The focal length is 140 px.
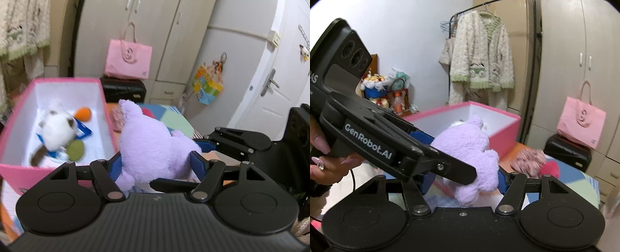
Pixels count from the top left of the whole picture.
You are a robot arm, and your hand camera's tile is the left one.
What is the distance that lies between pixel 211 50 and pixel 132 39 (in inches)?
26.14

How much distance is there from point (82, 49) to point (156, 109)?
766 millimetres

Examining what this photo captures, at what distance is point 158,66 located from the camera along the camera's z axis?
116.1 cm

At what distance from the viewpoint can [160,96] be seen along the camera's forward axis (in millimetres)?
1373

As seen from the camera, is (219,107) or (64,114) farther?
(219,107)

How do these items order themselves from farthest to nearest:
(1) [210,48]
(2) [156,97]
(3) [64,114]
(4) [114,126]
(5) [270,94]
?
(2) [156,97] → (1) [210,48] → (5) [270,94] → (4) [114,126] → (3) [64,114]

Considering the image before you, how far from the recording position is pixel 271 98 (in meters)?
0.84

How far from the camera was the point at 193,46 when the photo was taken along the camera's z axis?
1.15 meters

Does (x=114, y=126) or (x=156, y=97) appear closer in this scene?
(x=114, y=126)

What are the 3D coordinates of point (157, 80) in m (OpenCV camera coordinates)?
(0.007, -0.346, 1.247)

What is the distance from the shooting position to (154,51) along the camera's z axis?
1064 millimetres

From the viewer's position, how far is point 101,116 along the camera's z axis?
320 mm

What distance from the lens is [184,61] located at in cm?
121.8

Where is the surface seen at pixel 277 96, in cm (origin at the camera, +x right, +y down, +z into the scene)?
(97.7, -18.2, 84.9)

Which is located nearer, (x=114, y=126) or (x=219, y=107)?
(x=114, y=126)

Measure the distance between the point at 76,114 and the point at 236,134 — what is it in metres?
0.37

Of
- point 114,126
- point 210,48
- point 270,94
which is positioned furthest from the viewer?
point 210,48

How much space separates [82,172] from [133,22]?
1075 millimetres

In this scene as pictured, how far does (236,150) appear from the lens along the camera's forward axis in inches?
6.27

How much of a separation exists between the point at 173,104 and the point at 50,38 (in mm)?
1277

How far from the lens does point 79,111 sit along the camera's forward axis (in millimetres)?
351

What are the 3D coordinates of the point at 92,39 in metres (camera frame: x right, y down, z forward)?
(-0.449, -0.567, 0.831)

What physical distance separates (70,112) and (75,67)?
732 millimetres
